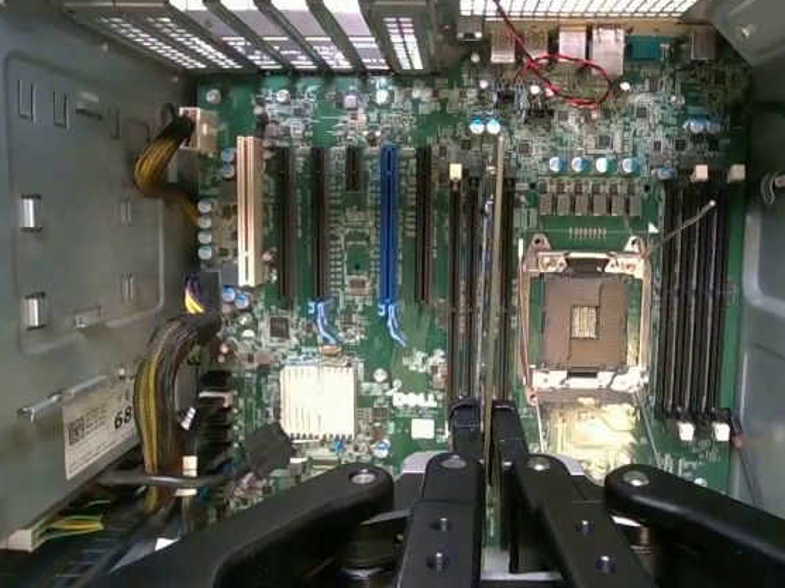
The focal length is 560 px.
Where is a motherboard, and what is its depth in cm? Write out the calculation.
Position in the image: (419, 243)
Endpoints: (217, 280), (739, 260)
Span in the image = sqrt((739 - 217)^2 + (280 - 260)^2) = 522 px
Physical span: about 31.0 cm
Distance = focal length * physical span / span in the image = 560 * 31.0 / 522 = 33.3 cm
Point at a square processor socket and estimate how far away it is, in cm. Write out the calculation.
Position in the image: (585, 309)
Endpoints: (584, 277), (584, 371)
Span in the image = 371 - 277 = 94 px
Physical span: about 5.6 cm
Distance = focal length * physical span / span in the image = 560 * 5.6 / 94 = 33.4 cm
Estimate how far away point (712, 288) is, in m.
0.323
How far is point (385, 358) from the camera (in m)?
0.336
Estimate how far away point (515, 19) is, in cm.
28.4
